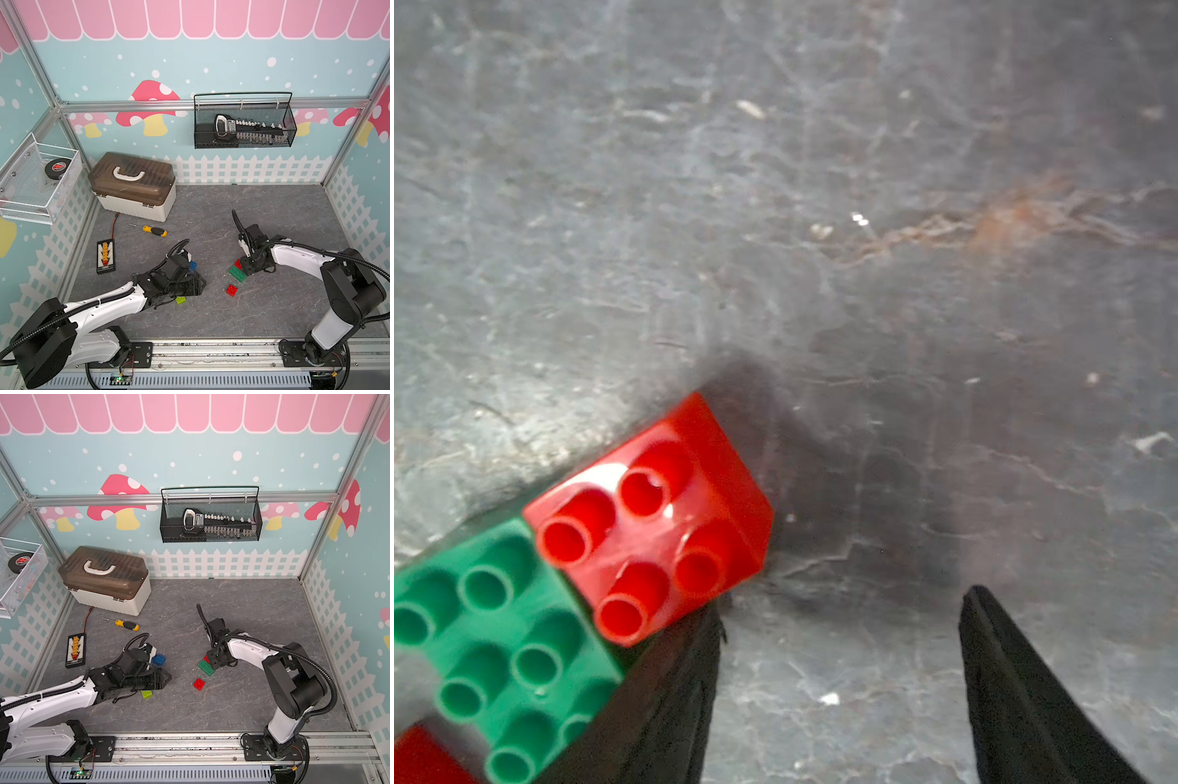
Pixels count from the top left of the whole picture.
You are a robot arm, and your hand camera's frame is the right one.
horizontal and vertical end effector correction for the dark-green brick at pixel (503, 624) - 0.06 m left and 0.01 m up
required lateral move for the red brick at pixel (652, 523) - Left
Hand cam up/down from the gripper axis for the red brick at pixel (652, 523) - Up
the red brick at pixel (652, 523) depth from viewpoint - 0.08 m
